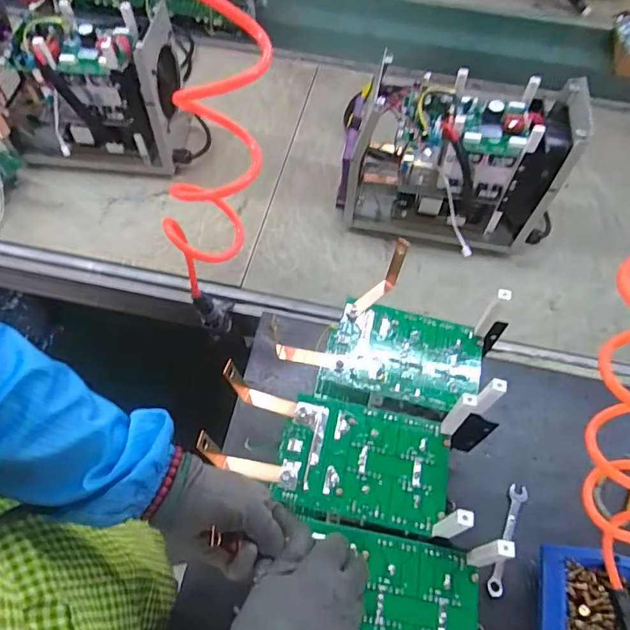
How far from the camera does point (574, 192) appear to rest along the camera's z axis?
887 mm

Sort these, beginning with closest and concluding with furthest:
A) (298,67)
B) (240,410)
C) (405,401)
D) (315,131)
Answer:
(405,401) → (240,410) → (315,131) → (298,67)

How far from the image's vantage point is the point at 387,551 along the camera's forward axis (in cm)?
44.1

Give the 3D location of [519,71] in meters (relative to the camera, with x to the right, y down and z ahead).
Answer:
(0.472, -0.562, 1.111)

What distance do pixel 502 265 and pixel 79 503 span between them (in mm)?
677

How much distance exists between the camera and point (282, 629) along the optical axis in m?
0.35

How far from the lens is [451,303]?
0.75 metres

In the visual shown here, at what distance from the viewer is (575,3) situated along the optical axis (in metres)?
1.18

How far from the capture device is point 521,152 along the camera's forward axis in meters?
0.65

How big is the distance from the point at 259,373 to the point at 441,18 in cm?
103.9

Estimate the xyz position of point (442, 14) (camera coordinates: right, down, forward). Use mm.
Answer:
(317, -746, 1193)

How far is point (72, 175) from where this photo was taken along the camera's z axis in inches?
33.69

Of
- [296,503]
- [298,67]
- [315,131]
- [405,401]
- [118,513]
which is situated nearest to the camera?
[118,513]

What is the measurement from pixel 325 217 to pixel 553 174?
349 mm

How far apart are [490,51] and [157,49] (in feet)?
2.54

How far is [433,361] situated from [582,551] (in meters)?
0.25

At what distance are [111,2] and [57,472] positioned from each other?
3.739 ft

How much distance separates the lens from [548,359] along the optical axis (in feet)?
2.32

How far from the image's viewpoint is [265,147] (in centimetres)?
88.6

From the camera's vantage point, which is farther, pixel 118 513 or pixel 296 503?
pixel 296 503

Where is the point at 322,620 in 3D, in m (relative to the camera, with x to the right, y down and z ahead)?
(0.006, 0.226, 0.356)

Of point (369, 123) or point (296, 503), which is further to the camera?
point (369, 123)

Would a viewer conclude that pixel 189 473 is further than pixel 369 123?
No
